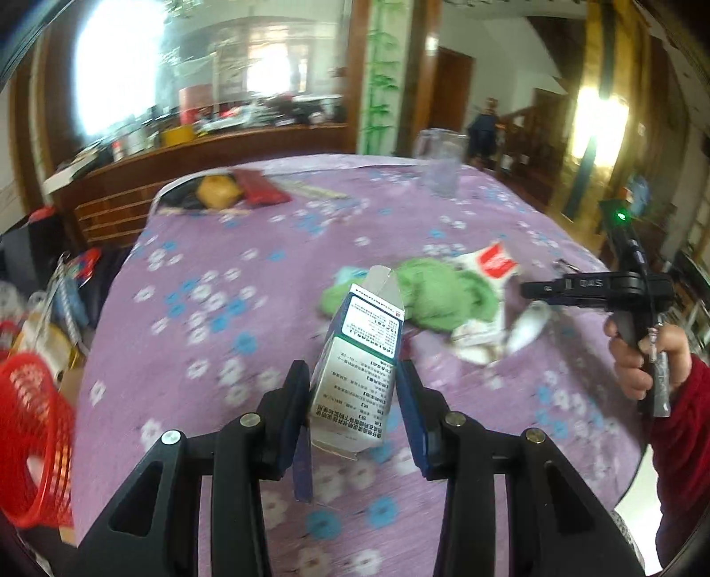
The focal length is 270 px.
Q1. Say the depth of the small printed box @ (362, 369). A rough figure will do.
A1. 11 cm

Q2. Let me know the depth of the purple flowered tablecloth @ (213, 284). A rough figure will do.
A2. 29 cm

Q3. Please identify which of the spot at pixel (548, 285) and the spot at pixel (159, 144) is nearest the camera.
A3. the spot at pixel (548, 285)

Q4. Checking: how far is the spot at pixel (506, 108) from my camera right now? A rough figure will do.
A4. 360 cm

